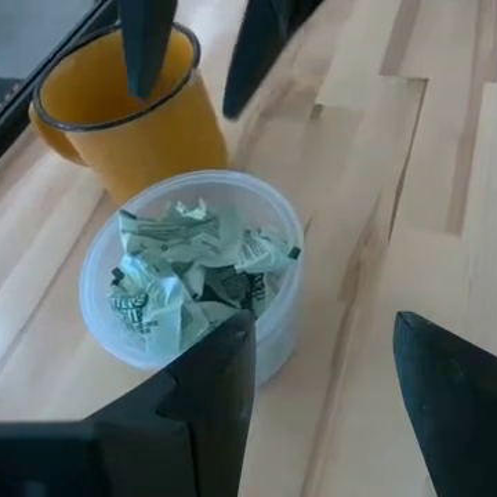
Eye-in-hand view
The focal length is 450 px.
In gripper coordinates, how is the amber mug at column 145, row 140 offset from the fingertips? Report lengths in cm.
=> Left by 9.6 cm, up by 2.7 cm and forward by 18.2 cm
Q: how far are the fingertips from the translucent bin cup at column 221, row 187? Report lengths in cm.
=> 13.4 cm
